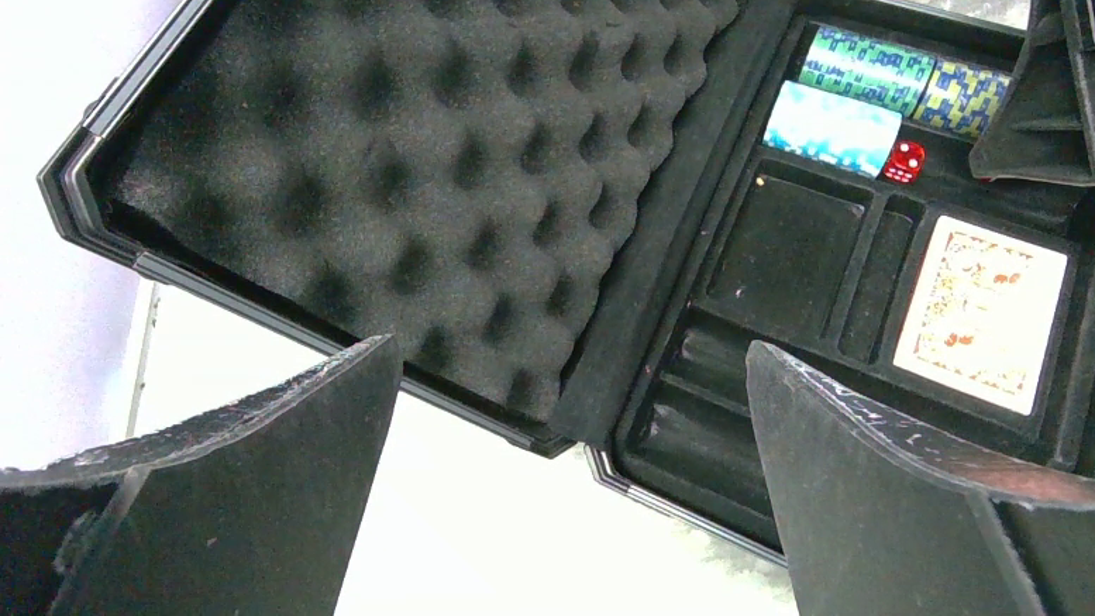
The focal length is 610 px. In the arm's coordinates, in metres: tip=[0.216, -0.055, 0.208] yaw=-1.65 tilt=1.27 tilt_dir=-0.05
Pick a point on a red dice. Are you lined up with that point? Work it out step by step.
Red dice: pixel (906, 158)
Where the gripper would land, going straight down: (608, 435)
Offset right in the image ≈ 0.171 m
Offset up in the image ≈ 0.158 m
Image right, in the arm's axes = (cos(yaw), sin(yaw)) = (cos(-1.65), sin(-1.65)) = (-0.079, -0.997)
Image up, in the arm's axes = (-sin(yaw), cos(yaw)) = (0.997, -0.079)
Move = offset right × image right + offset up × image up = 0.171 × (-0.079, -0.997) + 0.158 × (0.997, -0.079) = (0.144, -0.183) m
Goal = tip + move = (0.216, -0.055) + (0.144, -0.183) = (0.360, -0.238) m
Distance to move = √(0.144² + (-0.183)²) = 0.233 m
Lined up (within 0.02 m)? 0.233 ≥ 0.02, so no
